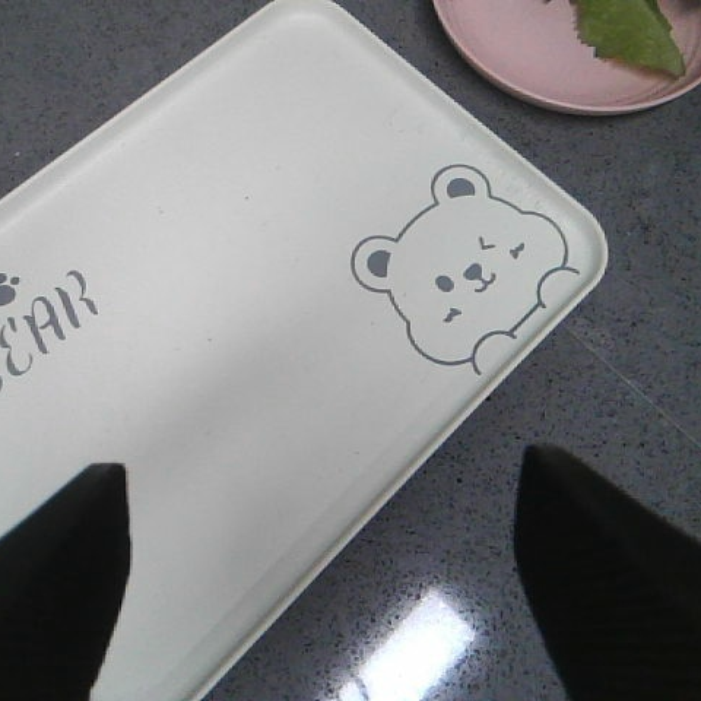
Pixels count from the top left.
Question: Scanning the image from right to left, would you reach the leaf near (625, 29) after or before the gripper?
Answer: Before.

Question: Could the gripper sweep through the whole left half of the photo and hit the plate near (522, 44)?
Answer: No.

